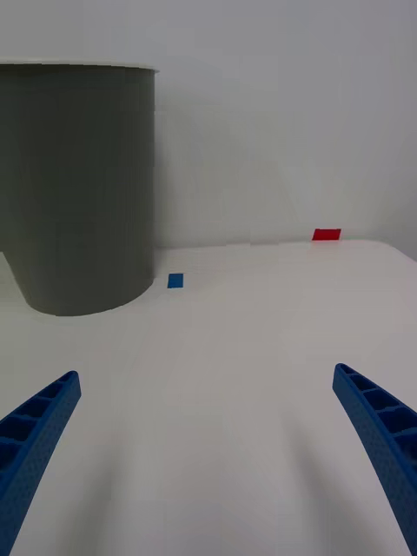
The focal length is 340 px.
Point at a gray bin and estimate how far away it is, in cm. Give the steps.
Location: (78, 182)
Opposite edges: (77, 65), (77, 315)
Apparent size = 315 − 65 = 250 px
Real size ≈ 23.0 cm
Depth = focal length × real size ÷ apparent size = 340 × 23.0 ÷ 250 = 31.3 cm
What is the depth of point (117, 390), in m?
0.27
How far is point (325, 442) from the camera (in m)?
0.22
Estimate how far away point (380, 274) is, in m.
0.43
